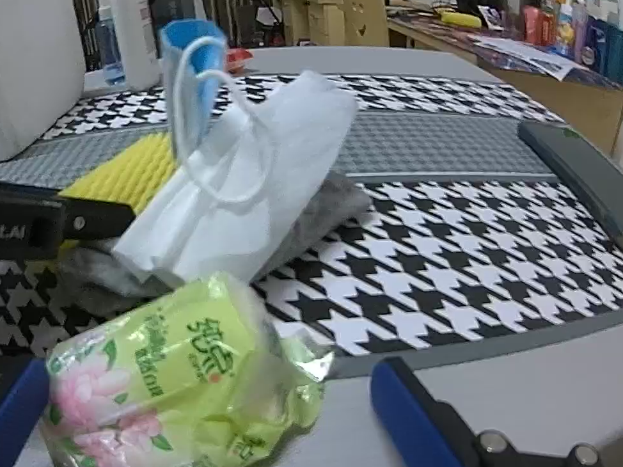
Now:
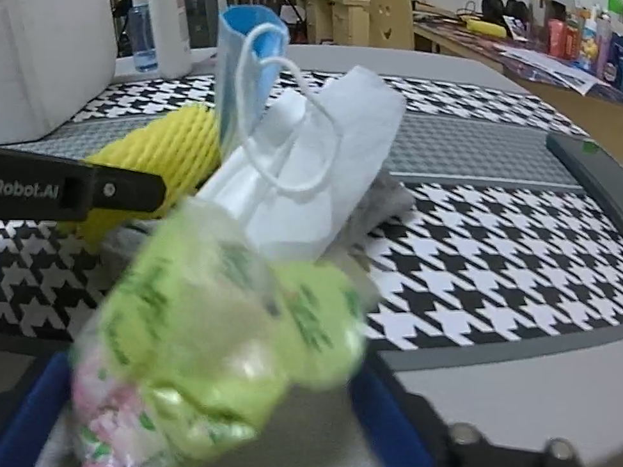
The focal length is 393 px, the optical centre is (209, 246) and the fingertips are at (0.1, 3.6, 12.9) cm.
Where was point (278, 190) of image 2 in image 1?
[218, 203]
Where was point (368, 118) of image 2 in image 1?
[316, 123]
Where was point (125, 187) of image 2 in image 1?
[95, 219]
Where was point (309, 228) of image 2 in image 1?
[247, 239]
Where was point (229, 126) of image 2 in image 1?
[173, 143]
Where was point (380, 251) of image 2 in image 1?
[335, 255]
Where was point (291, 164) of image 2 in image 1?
[232, 176]
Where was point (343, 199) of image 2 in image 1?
[288, 207]
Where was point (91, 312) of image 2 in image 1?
[52, 330]
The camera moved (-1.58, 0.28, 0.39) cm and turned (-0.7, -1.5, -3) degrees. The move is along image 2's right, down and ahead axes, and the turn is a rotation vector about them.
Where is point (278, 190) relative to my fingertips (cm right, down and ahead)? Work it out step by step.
Same point in image 1: (218, 203)
Lens distortion: small
With the camera's turn undone = (218, 203) rotated by (0.7, 1.5, 3) degrees = (231, 199)
Parallax in x = 231 - 278 = -47 px
Pixels from centre = 231 - 209 = 22 px
Depth = (focal length * move right - pixels from centre * move ahead) / parallax = (393 * (-1.58) - 22 * 0.39) / (-47) = (-620.94 - 8.58) / (-47) = -629.52 / (-47) = 13.4 cm
Right of the camera = (x - centre x) * depth / focal length = (278 - 209) * 13.4 / 393 = 2.4 cm
Down from the camera = (y - centre y) * depth / focal length = (190 - 246) * 13.4 / 393 = -1.9 cm
Offset = (right, down, depth) - fingertips = (2.4, -1.9, 13.4) - (0.1, 3.6, 12.9) = (2.3, -5.5, 0.5) cm
Would the fingertips close on that exact spot? no
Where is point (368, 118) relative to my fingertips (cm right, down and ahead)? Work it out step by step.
Same point in image 1: (316, 123)
Lens distortion: too large to triangulate
Depth ~ 14.8 cm
Right of the camera ~ 6.6 cm
Down from the camera ~ -5.4 cm
Offset = (right, down, depth) - fingertips = (6.6, -5.4, 14.8) - (0.1, 3.6, 12.9) = (6.5, -9.0, 1.9) cm
Would the fingertips close on that exact spot? no
